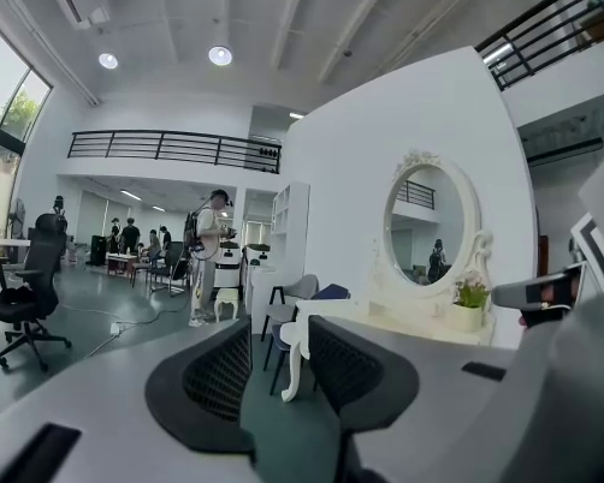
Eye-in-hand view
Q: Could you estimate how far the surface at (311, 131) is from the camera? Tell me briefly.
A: It's roughly 7.6 feet from the lens.
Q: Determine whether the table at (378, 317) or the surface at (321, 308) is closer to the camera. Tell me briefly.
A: The table at (378, 317) is nearer.
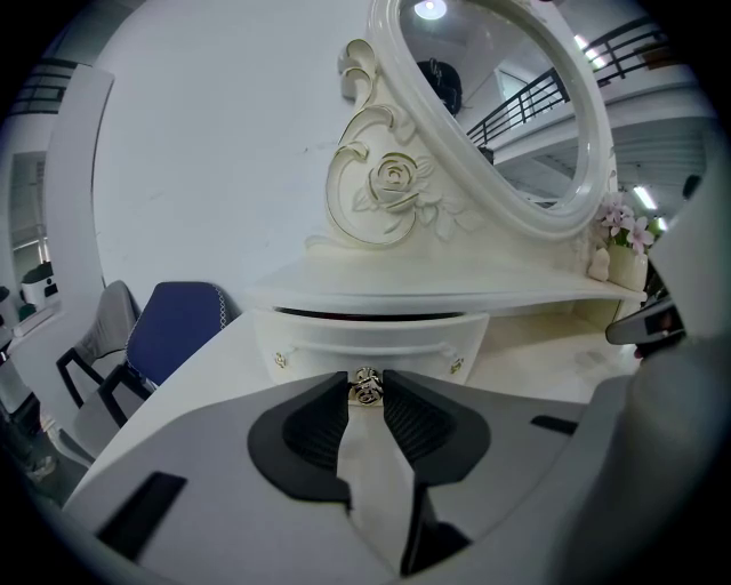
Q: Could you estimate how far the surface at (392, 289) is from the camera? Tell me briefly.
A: It's roughly 0.4 feet from the lens.
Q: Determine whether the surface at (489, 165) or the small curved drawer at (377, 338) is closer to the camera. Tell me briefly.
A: The small curved drawer at (377, 338) is nearer.
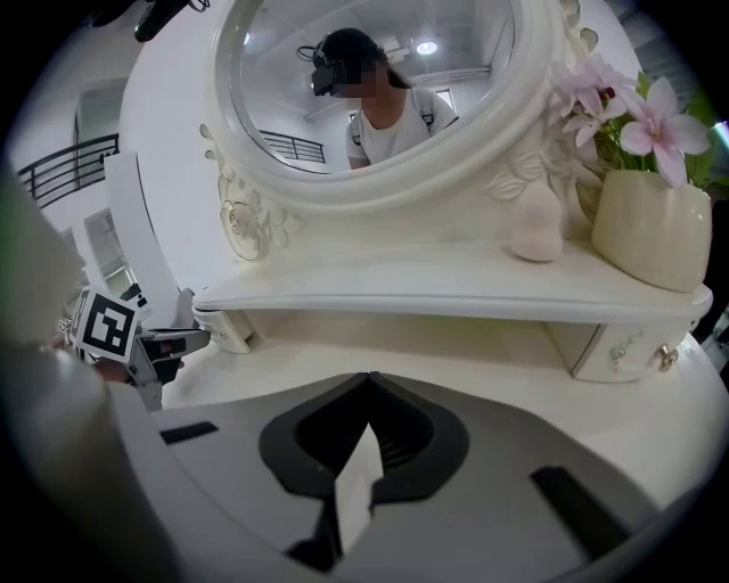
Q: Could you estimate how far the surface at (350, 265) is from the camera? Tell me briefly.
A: It's roughly 0.6 feet from the lens.
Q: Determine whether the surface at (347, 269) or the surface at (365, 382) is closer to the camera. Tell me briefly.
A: The surface at (365, 382) is nearer.
